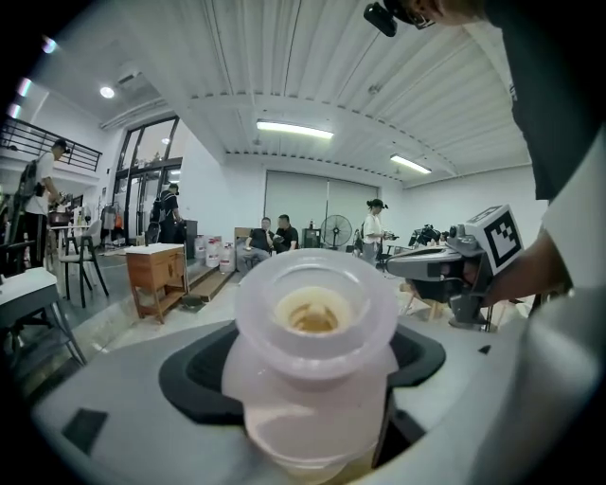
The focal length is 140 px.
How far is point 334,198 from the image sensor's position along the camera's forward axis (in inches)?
151.66

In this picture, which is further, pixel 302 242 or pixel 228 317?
pixel 302 242

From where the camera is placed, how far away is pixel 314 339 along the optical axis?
0.070 meters

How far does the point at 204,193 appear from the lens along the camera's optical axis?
120.87 inches

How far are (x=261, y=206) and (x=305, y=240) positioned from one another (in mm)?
1416

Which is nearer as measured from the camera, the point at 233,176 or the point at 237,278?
the point at 237,278

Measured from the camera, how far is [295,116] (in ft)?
5.765

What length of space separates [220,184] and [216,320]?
3212mm

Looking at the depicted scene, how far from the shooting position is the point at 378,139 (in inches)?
85.47

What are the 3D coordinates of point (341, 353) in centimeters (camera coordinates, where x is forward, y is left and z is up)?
(7.0, -2.1, -6.4)

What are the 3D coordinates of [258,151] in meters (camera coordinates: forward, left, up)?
(3.004, 1.120, 2.245)

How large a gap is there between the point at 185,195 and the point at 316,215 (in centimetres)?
355.7

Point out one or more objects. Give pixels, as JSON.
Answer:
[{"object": "cloudy plastic container", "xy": [315, 379]}]

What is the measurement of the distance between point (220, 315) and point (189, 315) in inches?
13.89

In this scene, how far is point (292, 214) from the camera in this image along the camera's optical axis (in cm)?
371.0

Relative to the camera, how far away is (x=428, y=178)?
3023mm

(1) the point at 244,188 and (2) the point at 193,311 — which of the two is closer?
(2) the point at 193,311

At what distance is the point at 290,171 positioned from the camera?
11.381 feet
